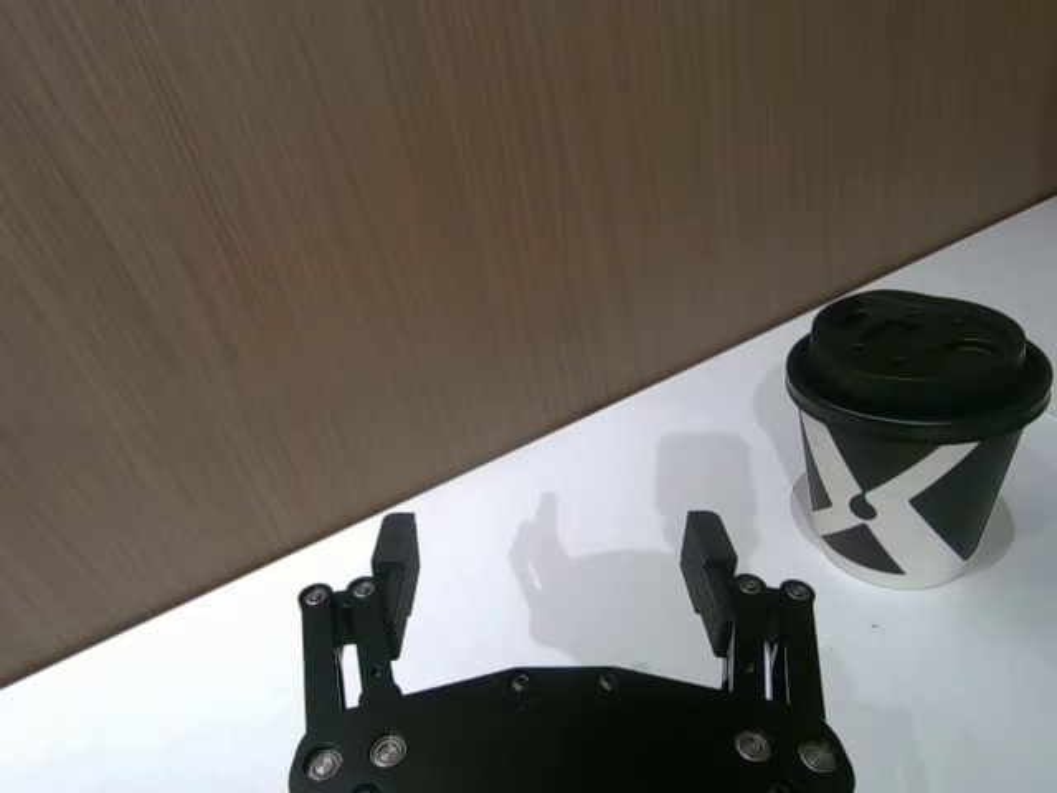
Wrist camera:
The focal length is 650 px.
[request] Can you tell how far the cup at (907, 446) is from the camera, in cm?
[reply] 22.2 centimeters.
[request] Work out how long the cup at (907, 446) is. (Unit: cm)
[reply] Roughly 12.1 centimeters at its longest.
